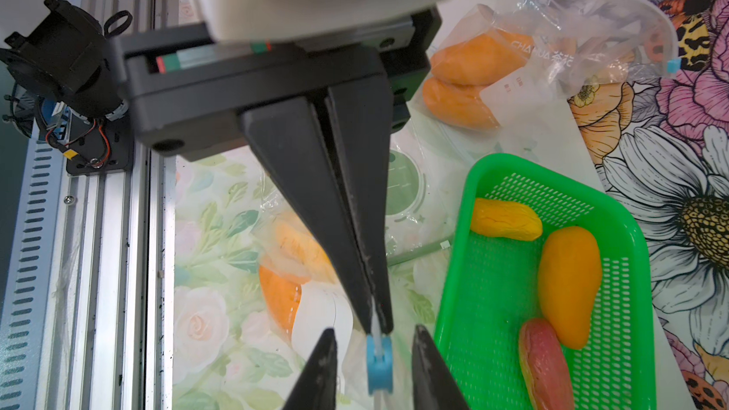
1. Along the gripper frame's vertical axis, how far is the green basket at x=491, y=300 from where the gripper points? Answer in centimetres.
Down: 25.5 centimetres
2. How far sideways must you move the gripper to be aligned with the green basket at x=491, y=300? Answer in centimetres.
Right: 16.6 centimetres
